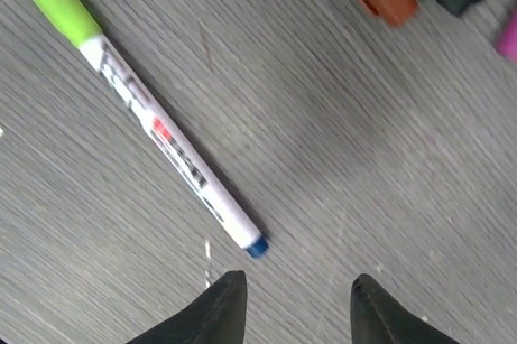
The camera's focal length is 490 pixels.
Do you know how far the fingertips are from the blue cap (inches)? Roughly is fine. about 2 inches
How far off is the green-capped pen at (61, 15) from whoever took this picture (inches)? Roughly is fine. about 6 inches
Looking at the image, is the green-capped pen at (61, 15) situated on the gripper's left or right? left
